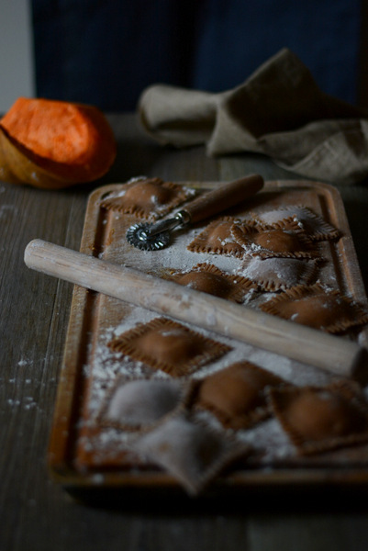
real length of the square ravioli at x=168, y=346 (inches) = 3.3
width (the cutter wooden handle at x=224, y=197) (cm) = 1.9
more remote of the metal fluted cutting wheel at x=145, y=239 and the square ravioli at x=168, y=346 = metal fluted cutting wheel
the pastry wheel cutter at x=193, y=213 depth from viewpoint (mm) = 733
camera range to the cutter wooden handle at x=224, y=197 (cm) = 74.9
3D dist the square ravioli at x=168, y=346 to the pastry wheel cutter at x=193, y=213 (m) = 0.165
